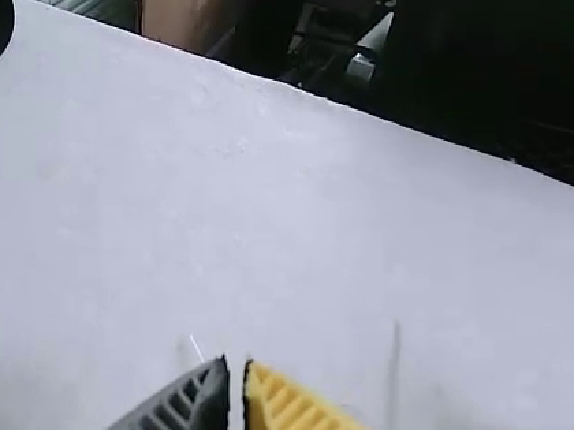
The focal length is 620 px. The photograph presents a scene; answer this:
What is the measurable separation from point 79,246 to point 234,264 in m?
0.079

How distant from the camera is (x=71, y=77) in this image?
41.8 centimetres

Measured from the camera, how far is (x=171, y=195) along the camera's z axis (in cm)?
35.4

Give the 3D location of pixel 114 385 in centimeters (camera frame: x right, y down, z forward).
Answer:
(-7.4, 7.3, 25.9)

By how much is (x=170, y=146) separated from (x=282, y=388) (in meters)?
0.286

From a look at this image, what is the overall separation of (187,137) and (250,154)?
4.2 cm

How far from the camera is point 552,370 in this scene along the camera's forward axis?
31.5 centimetres

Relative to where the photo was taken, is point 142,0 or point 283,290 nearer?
point 283,290

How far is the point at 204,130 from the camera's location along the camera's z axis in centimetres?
40.5

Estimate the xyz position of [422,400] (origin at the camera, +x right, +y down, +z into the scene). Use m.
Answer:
(0.064, 0.087, 0.286)

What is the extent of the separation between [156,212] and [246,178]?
6.4 cm

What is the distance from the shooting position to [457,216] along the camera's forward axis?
392 mm

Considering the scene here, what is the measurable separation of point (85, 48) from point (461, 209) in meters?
0.284

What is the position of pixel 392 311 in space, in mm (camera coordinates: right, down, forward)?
(56, 51, 322)

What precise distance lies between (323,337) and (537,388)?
0.110 meters

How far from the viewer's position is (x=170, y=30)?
1.150 metres

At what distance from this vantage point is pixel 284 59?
5.624 ft

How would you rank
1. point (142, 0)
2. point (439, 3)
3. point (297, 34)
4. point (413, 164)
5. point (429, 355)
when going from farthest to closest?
point (297, 34)
point (142, 0)
point (439, 3)
point (413, 164)
point (429, 355)

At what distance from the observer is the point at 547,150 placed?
65.7 cm

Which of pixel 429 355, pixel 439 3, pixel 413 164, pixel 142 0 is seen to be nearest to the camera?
pixel 429 355

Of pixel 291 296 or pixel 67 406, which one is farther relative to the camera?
pixel 291 296

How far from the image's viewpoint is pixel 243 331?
0.965 feet

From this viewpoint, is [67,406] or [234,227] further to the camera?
[234,227]
